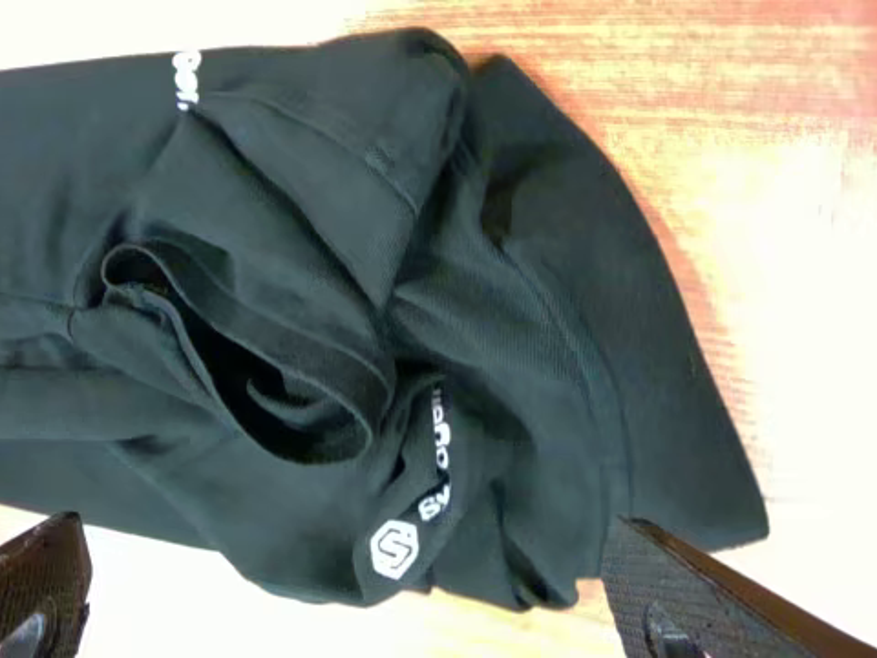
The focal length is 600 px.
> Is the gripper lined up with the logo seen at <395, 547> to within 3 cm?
No.
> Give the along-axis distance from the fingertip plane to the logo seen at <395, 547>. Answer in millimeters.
72 mm.
